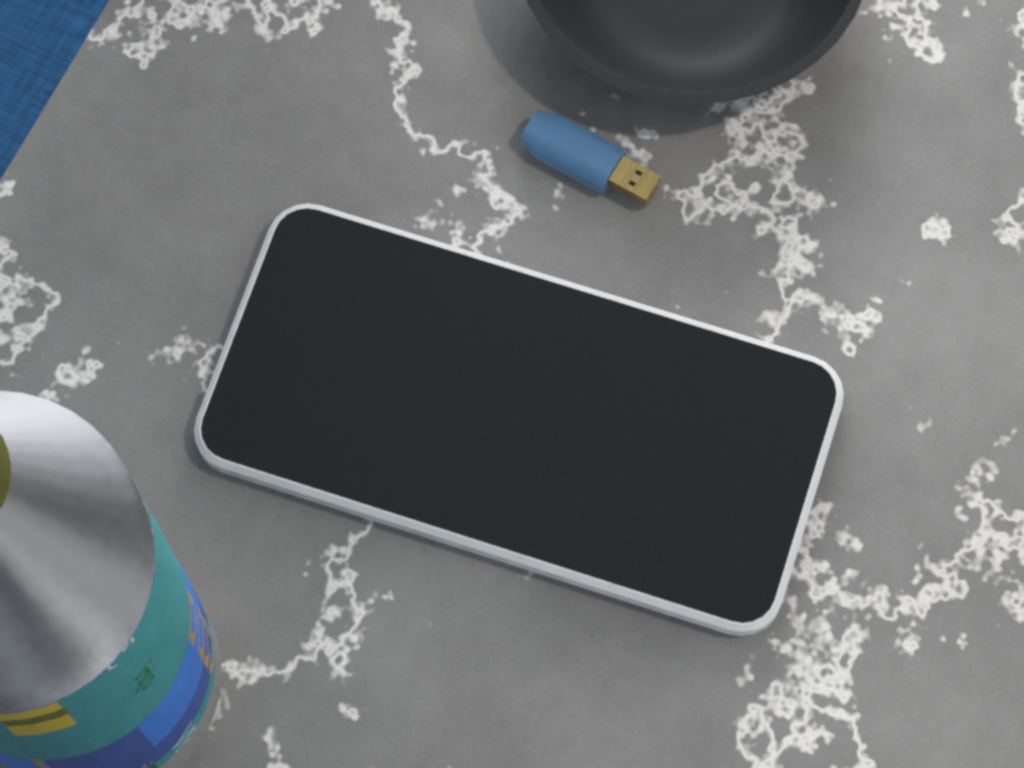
Could you estimate how far the phone @ column 522, row 418 is from the camera, in centimetres? Digits only.
Answer: 67
Could you estimate how far the point at column 304, row 373 is from the camera, in centimetres? Digits only.
Answer: 68
What depth does the camera see the plug @ column 587, row 157 at, in centimetres? Digits only.
Answer: 69
From the camera's point of view, is the point at column 659, row 222 more than 46 cm away?
Answer: Yep
